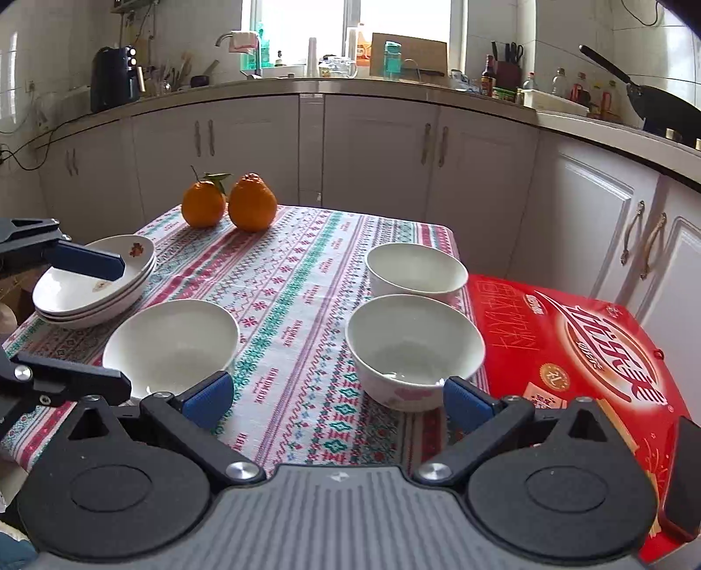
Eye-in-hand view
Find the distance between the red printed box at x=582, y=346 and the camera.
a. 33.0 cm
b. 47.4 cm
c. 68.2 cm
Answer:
a
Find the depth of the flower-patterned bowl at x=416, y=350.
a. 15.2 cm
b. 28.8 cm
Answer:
b
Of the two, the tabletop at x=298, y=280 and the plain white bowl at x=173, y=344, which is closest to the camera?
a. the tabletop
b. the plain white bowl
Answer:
b
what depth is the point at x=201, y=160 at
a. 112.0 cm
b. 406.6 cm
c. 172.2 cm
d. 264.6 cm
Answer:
a
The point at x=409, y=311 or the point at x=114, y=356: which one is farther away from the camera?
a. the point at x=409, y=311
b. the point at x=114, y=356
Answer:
a
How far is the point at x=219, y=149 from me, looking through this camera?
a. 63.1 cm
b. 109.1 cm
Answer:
b
